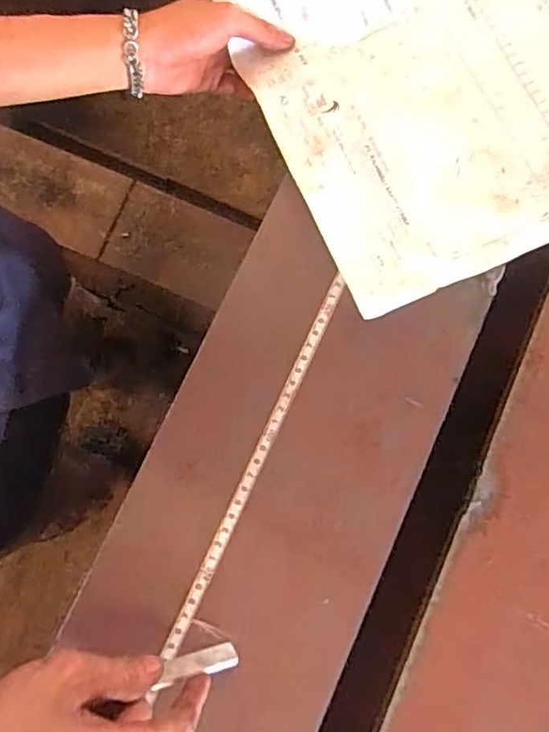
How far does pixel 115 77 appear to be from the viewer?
0.384m

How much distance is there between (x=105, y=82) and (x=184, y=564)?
34.9 centimetres

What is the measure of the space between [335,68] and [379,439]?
279 millimetres

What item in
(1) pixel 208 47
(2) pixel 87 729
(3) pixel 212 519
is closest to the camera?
(2) pixel 87 729

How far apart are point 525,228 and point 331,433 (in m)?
0.198

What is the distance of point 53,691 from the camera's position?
1.061 ft

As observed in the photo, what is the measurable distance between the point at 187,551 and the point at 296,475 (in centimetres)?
9.5

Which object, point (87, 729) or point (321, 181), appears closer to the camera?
point (87, 729)

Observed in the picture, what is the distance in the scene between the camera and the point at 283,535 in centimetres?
44.0

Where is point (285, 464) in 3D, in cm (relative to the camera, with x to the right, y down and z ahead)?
(0.6, 6.4, 44.5)

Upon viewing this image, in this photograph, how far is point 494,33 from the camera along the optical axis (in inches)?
16.42

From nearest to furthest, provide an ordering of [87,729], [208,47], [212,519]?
[87,729]
[208,47]
[212,519]

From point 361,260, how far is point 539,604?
0.267m

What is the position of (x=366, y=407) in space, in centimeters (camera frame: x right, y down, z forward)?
(6.6, 2.3, 44.6)

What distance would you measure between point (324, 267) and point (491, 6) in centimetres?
23.8

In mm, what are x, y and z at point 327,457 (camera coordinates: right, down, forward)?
(36, 59, 446)

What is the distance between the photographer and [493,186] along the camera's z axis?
415 millimetres

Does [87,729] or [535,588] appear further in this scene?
[535,588]

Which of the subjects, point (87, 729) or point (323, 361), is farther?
point (323, 361)

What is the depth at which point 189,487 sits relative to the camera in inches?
17.94

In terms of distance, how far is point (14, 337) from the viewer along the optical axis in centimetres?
44.0

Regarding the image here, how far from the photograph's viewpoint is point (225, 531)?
43.0 centimetres

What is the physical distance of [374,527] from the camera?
0.439 metres
